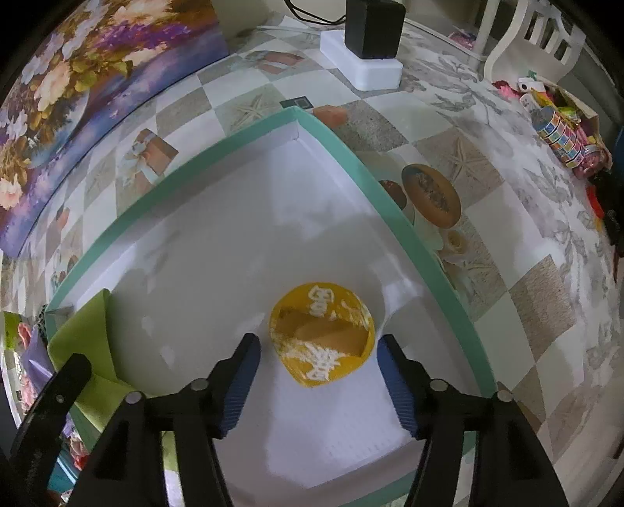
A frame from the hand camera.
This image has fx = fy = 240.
A gripper closing on the round yellow packet needs an opening of about 0.049 m.
Between the white tray and the round yellow packet, the one closer to the camera is the round yellow packet.
